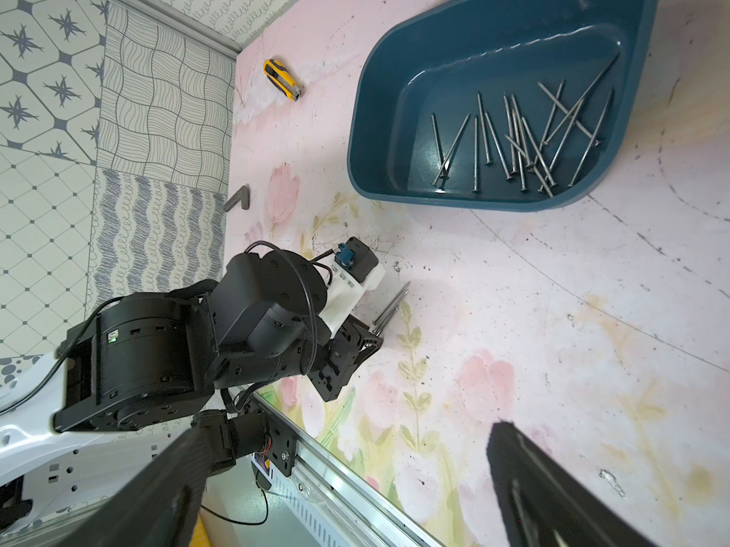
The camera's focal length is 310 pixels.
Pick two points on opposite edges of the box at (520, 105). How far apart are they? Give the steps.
Physical size ≈ 24.6 cm
Opposite edges: (354, 105), (632, 105)
Size in pixels = 632 − 354 = 278 px
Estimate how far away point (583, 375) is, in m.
0.25
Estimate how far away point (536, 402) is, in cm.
26.9
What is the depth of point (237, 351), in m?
0.22
